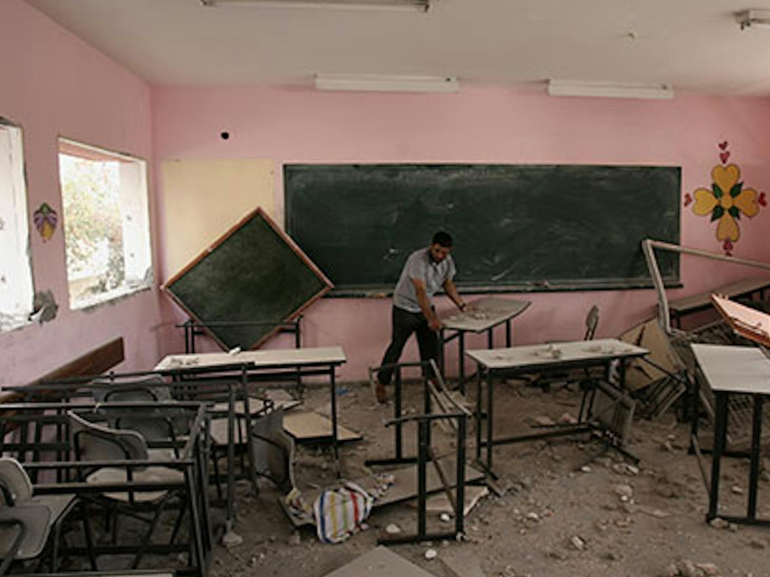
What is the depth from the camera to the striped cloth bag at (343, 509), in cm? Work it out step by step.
Edge pixels: (343, 483), (343, 541)
Physical size across the line of sight ≈ 28.5 cm
Size in the image = 541 − 483 = 58 px
Focal length ≈ 600 px
Depth = focal length × physical size / size in the image = 600 × 28.5 / 58 = 294.8 cm
